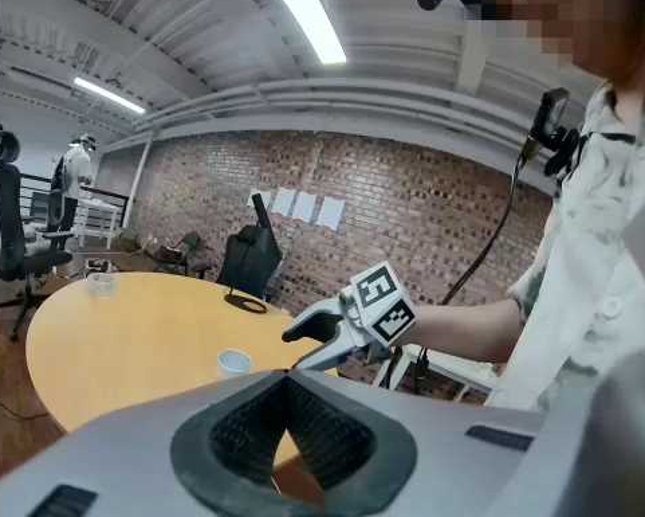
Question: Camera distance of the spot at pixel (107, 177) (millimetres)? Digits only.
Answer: 3194

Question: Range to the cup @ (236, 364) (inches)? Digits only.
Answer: 15.6

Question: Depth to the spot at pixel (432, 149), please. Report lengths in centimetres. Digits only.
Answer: 167.3

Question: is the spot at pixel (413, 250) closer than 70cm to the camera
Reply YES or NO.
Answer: NO

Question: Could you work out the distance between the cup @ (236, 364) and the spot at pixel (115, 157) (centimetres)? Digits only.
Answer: 621.2

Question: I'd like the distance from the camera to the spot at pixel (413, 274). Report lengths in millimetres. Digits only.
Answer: 1646

